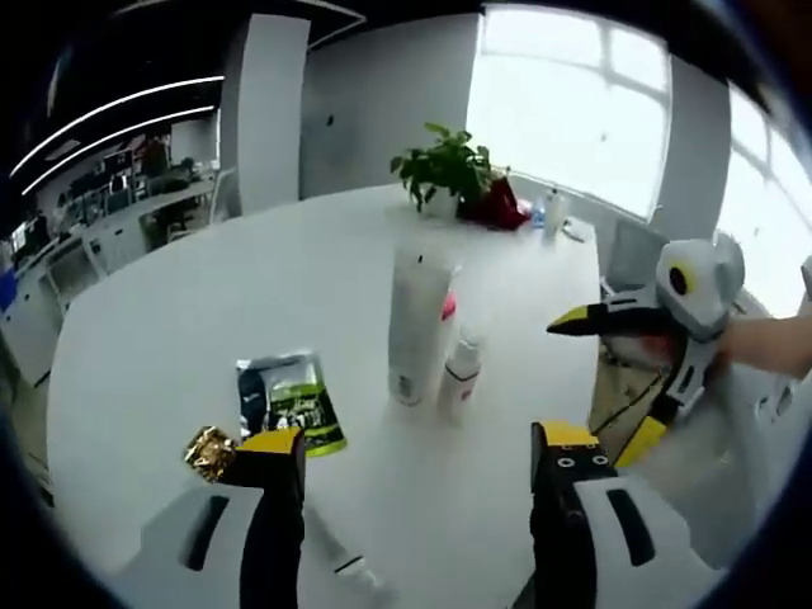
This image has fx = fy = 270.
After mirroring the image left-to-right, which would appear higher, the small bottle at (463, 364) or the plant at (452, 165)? The plant
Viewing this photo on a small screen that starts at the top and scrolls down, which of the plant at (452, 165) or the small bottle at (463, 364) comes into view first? The plant
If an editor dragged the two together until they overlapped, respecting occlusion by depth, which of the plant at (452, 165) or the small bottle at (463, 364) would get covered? The plant
